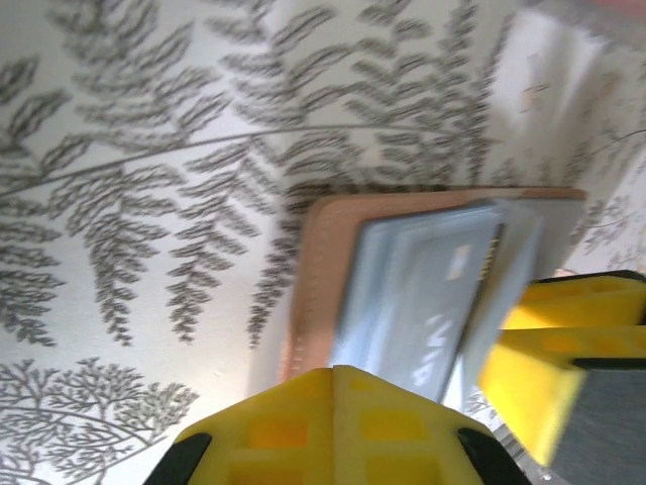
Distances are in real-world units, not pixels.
[INFO] Distance (point x=37, y=468, point x=44, y=121): 2.6 inches
[INFO] point x=37, y=468 camera depth: 3.0 inches
[INFO] sensor-to-point x=266, y=226 distance: 3.4 inches
